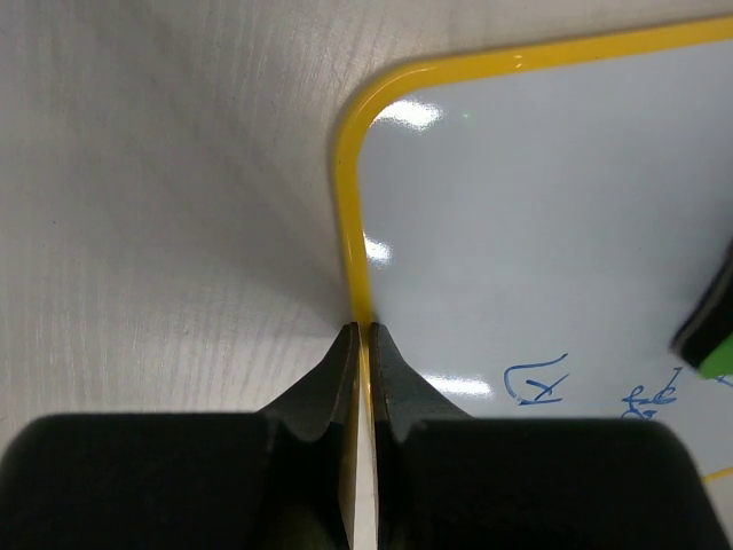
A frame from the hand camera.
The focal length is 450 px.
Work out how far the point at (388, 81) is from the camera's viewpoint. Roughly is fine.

That's 11 centimetres.

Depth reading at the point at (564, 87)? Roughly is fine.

Looks like 13 centimetres.

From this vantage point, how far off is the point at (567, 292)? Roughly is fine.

The depth is 17 centimetres.

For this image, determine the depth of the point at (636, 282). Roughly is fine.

18 centimetres from the camera.

